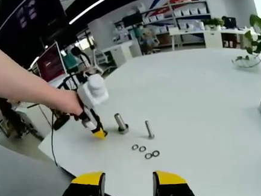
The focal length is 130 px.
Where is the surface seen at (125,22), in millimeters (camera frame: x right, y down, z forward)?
(-123, -2497, 3677)

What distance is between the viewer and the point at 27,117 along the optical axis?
5.360 ft

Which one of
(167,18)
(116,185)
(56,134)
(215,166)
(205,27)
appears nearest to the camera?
(215,166)

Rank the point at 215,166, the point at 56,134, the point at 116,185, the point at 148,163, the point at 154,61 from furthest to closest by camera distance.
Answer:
the point at 154,61 → the point at 56,134 → the point at 148,163 → the point at 116,185 → the point at 215,166

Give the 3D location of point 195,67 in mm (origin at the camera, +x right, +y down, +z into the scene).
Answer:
(367, -181, 647)

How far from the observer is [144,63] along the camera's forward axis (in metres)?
1.015

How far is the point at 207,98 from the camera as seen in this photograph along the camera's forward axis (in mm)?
403

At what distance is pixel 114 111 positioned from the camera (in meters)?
0.526

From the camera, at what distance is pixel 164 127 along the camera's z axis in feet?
1.179

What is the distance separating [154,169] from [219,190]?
6.27 inches

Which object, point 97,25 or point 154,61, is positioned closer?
point 154,61

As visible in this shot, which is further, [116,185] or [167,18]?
[167,18]

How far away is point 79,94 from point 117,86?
1.486 feet

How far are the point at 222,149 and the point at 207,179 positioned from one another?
87 millimetres

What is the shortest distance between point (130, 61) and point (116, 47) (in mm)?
2587

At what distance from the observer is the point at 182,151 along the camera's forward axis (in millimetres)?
269

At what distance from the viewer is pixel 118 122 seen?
37.9 cm

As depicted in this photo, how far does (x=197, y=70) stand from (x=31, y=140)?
11.397ft

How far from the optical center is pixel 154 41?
15.324ft

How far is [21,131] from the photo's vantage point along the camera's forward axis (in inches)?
112.59

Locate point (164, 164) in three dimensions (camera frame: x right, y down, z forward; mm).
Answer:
(81, 150, 256)

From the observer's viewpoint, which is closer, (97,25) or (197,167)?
(197,167)

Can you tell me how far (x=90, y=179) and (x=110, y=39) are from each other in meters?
6.274
